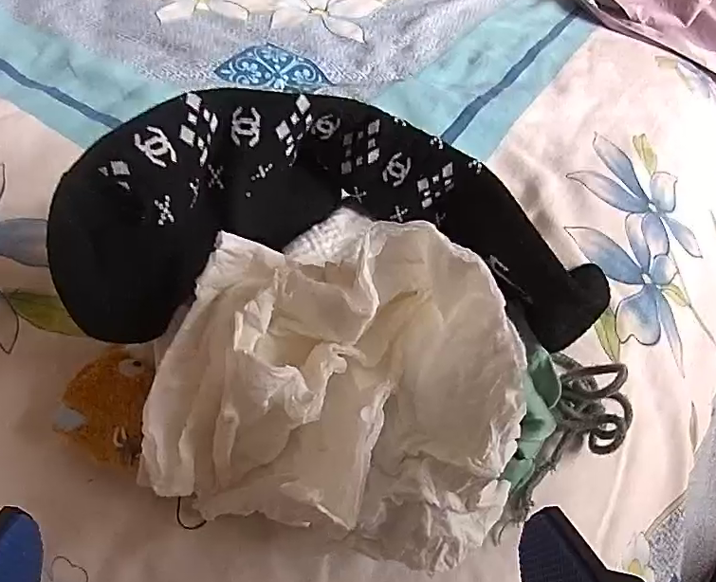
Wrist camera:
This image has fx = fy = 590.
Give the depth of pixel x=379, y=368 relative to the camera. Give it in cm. 18.4 centimetres.
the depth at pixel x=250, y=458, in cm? 18.1 centimetres.
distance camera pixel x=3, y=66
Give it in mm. 375 millimetres.
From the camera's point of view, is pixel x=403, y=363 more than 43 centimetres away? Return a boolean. False
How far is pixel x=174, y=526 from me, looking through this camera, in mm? 221 millimetres.
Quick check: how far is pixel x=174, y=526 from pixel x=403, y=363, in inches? 4.8 inches.
